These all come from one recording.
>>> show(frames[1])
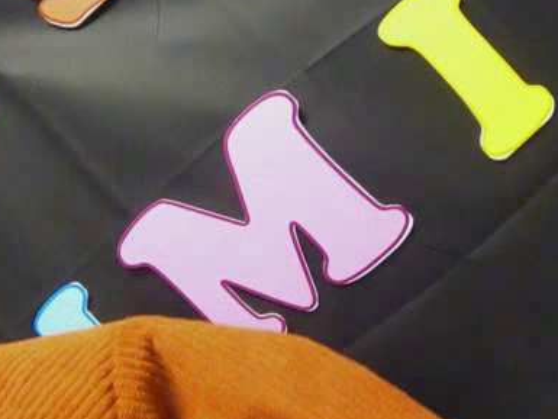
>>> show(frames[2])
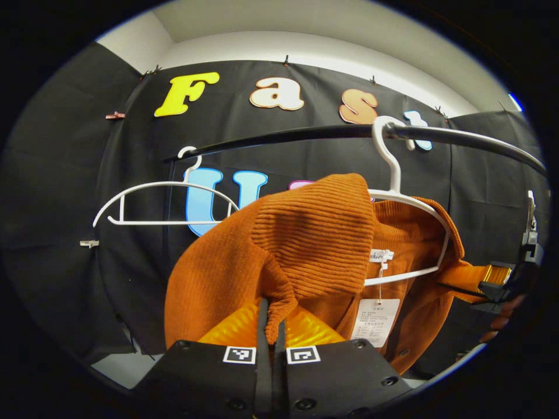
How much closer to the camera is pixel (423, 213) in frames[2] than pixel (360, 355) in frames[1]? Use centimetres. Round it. 43
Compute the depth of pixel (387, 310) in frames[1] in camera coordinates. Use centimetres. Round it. 61
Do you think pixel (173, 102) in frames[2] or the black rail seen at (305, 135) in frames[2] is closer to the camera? black rail seen at (305, 135) in frames[2]
